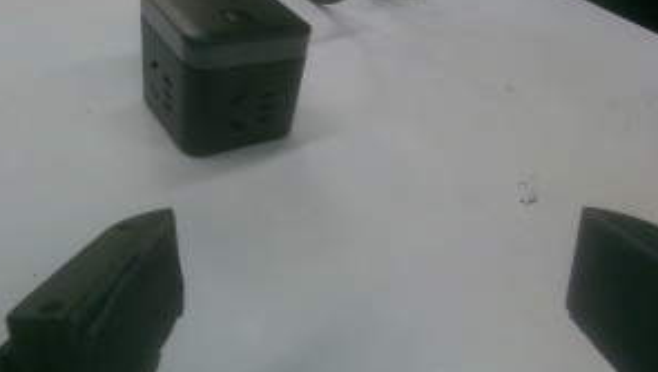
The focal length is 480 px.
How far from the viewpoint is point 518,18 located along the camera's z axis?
480mm

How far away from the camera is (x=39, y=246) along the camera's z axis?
163mm

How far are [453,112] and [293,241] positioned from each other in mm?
161

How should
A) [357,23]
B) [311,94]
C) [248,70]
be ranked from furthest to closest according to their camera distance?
[357,23], [311,94], [248,70]

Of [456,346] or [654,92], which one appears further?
[654,92]

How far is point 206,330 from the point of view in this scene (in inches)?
6.07

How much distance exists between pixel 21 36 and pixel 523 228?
0.918 ft

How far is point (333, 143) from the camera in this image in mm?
250

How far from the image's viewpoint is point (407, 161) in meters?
0.253

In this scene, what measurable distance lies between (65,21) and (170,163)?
141 mm

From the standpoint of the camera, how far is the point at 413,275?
0.634 feet

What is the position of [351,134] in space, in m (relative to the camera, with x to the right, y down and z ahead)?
(0.012, -0.027, 0.260)

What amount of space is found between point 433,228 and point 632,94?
286 mm

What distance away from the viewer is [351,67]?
31.8 centimetres

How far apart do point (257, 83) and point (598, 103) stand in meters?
0.285

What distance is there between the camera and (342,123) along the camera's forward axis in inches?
10.45

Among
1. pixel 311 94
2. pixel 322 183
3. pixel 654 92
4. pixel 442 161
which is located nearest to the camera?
pixel 322 183

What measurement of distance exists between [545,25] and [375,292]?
1.351ft

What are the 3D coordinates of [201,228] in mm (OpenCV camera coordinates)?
(-49, 17, 187)

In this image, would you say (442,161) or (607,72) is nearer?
(442,161)

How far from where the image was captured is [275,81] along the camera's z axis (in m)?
0.216

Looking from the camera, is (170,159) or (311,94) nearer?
(170,159)

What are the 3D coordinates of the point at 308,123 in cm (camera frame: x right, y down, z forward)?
(-1.1, -3.3, 25.8)
